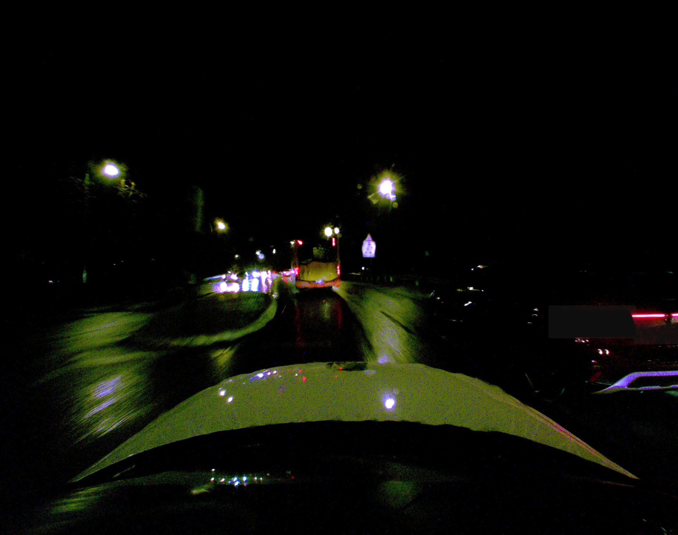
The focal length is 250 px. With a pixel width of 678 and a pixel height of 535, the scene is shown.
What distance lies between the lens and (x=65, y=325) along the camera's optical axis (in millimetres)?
7179

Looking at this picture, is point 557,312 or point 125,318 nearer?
point 557,312

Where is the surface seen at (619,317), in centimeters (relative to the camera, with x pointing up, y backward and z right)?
(-43, -214, 233)

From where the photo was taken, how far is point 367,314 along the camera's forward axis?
788 centimetres

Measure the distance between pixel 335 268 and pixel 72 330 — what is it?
984 centimetres

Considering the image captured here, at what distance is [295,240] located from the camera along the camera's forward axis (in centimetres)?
1335

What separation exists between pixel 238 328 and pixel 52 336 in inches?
170

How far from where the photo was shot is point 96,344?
528 cm

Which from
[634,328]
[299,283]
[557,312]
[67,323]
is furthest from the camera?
[299,283]

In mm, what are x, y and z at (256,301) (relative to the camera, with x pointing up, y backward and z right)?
(-1425, -10343, -3569)

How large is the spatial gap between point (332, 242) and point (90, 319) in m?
9.78

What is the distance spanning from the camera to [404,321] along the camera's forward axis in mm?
6755

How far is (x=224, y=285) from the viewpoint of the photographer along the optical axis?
6.32 m

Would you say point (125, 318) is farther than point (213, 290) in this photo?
Yes

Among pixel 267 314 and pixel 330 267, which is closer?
pixel 267 314

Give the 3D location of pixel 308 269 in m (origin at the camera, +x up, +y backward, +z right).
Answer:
(-0.20, -13.39, -1.89)

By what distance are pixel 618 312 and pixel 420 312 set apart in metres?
5.89

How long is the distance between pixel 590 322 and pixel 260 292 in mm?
13679

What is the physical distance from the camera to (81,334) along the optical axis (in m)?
6.06

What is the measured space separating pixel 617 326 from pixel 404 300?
8.54 m

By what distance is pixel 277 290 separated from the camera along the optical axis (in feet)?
57.8

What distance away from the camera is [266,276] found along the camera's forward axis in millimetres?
61110

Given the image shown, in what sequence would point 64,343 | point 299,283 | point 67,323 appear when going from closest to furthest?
point 64,343 < point 67,323 < point 299,283
